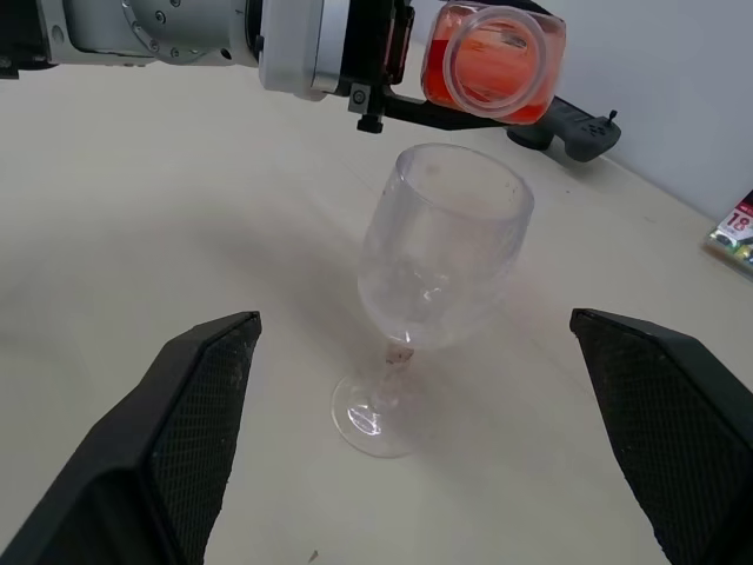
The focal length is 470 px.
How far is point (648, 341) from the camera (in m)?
0.078
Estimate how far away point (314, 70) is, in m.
0.218
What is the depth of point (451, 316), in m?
0.220
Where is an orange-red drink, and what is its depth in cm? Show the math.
Location: (475, 65)
Edge pixels: (426, 47), (557, 76)
Size in the image = √((557 − 426)² + (76 − 47)²) = 134 px
Actual size ≈ 5.9 cm
Depth = focal length × actual size ÷ size in the image = 470 × 5.9 ÷ 134 = 20.7 cm
